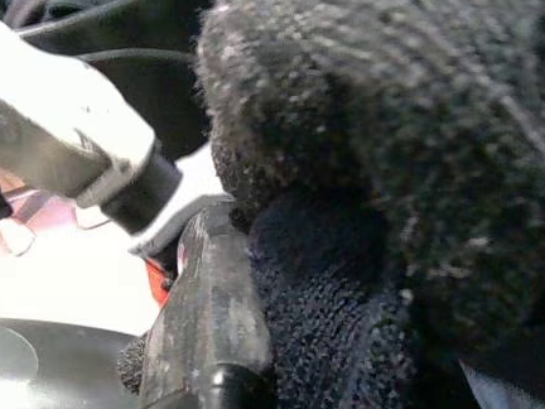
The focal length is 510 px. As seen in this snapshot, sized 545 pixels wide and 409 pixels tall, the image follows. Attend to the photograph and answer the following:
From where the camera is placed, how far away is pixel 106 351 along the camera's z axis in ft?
0.961

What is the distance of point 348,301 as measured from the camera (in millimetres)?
56

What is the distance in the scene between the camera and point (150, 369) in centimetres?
5.8

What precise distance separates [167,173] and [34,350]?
0.398 feet

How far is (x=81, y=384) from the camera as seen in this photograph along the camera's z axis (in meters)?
0.266

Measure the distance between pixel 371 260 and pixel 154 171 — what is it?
208mm

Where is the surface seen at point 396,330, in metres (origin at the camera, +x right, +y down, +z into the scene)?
(0.013, 0.013, 0.054)

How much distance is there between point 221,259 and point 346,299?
0.016 m

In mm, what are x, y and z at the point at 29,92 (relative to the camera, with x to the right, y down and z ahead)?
(-101, -46, 209)

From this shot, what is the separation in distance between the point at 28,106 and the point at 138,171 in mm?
57

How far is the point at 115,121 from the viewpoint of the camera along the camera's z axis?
23.6cm

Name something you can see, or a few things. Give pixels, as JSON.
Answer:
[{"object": "dark fuzzy cloth", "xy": [429, 124]}]

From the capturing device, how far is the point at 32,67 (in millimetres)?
215

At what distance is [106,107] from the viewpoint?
235 mm

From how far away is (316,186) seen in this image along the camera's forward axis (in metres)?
0.061
